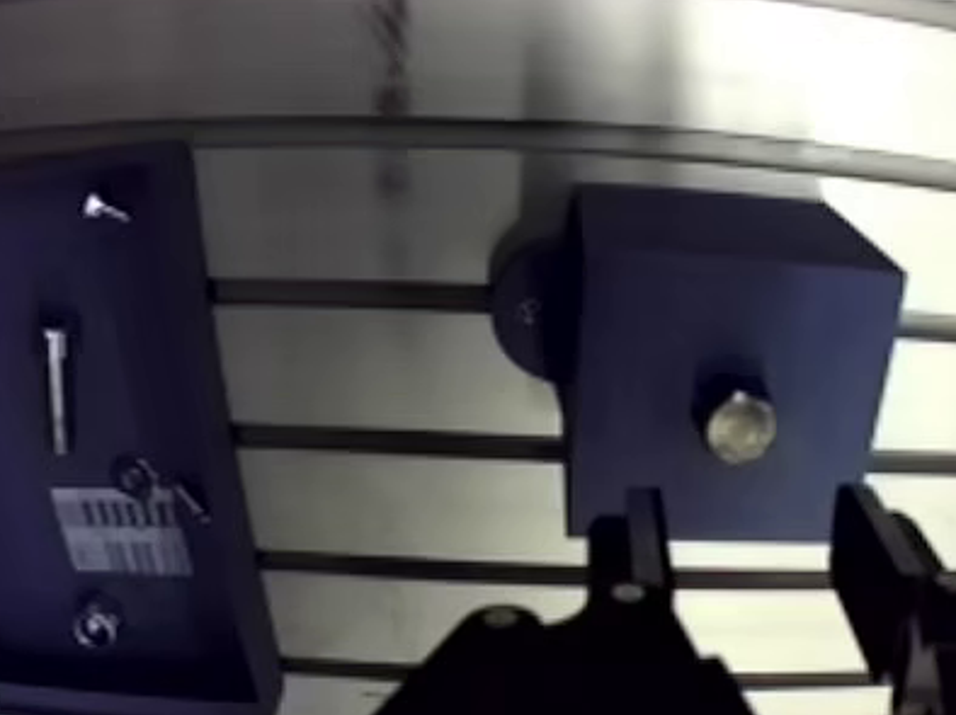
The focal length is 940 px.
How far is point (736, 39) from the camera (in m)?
0.242
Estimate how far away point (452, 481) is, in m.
0.304
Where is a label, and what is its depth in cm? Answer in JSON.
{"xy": [120, 532], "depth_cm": 30.0}
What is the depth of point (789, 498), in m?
0.227
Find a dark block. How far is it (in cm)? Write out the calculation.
Location: (743, 289)
Opposite edges: (578, 360), (883, 372)
Size in the image = sqrt((883 - 578)^2 + (372 - 360)^2) = 305 px
Actual size ≈ 7.2 cm
Depth = focal length * actual size / size in the image = 940 * 7.2 / 305 = 22.2 cm
